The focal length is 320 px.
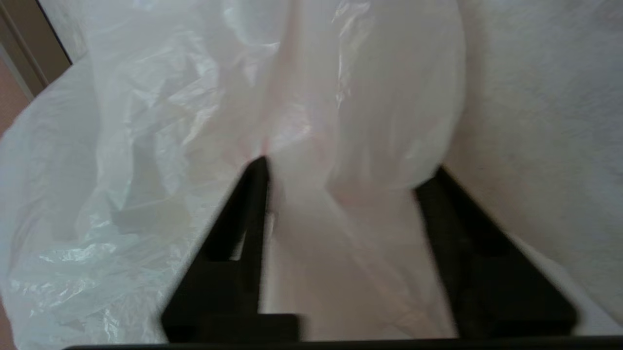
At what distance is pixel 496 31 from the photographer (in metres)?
0.132

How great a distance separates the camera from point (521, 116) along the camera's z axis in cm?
14.1

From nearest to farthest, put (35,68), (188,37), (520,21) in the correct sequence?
1. (520,21)
2. (188,37)
3. (35,68)

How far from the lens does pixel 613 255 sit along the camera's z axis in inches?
5.65

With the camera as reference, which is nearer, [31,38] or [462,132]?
[462,132]

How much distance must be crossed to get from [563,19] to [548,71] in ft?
0.062

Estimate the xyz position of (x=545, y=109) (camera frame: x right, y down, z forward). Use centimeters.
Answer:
(10.1, -3.0, 13.5)

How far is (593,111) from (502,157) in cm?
3.7

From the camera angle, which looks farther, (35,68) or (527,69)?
(35,68)

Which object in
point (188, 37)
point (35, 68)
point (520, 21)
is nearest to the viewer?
point (520, 21)

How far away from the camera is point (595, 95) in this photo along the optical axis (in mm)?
124

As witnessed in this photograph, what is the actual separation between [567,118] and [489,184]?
0.142 ft

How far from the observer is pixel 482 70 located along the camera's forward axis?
14.0 centimetres

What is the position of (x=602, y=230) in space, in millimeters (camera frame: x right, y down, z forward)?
(133, 23, 143)

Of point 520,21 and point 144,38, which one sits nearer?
point 520,21

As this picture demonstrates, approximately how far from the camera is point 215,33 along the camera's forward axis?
19.4cm

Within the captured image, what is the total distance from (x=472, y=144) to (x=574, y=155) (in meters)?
0.040

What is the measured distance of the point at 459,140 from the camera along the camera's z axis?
0.513ft

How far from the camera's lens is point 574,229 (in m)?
0.149

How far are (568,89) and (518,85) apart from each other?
1.7 cm

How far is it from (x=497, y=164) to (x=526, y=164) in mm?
12

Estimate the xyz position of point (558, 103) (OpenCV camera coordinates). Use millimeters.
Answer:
(104, -31, 132)

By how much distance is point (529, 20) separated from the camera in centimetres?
12.5
